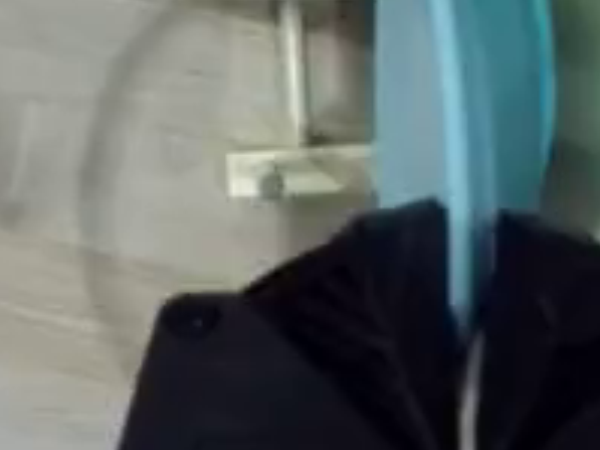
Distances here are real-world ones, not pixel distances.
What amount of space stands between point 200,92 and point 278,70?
0.093 ft

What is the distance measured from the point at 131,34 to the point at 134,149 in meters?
0.040

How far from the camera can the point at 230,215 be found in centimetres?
40.0

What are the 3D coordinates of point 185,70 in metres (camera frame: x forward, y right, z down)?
(0.393, -0.039, -0.054)

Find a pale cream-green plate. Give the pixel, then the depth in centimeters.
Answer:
(595,37), 29.5 centimeters

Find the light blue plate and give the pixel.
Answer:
(450, 83)

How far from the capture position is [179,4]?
1.277ft

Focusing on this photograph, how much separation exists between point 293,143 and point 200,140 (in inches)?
1.29

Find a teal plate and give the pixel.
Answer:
(505,37)

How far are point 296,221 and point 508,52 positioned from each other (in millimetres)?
129

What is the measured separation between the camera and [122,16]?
1.277 ft

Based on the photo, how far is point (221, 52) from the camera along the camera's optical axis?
392 millimetres

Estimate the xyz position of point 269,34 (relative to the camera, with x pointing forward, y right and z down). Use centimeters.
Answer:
(39.2, -1.0, -6.7)

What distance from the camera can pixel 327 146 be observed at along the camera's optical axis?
386 mm

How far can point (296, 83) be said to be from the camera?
15.27 inches

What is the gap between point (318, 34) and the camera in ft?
1.288

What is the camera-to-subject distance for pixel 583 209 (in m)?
0.309
